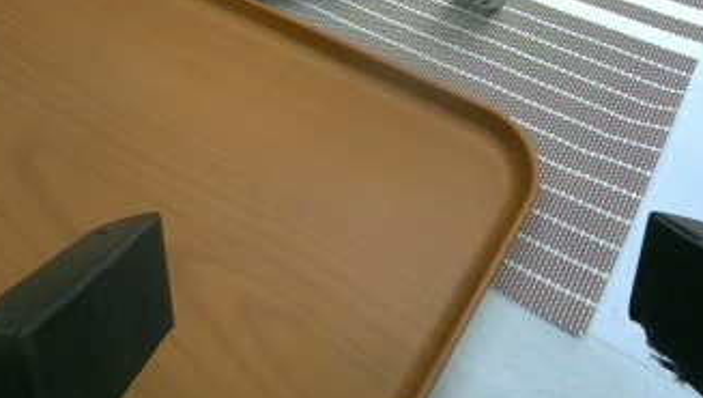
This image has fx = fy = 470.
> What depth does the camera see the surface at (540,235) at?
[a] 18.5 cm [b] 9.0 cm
a
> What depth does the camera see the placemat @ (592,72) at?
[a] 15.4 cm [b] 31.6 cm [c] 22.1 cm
c
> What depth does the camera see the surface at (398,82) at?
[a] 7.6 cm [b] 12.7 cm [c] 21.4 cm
c
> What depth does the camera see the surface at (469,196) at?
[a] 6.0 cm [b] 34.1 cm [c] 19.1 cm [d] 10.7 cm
c
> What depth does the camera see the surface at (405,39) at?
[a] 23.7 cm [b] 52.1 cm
a
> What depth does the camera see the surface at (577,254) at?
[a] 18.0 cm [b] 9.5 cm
a
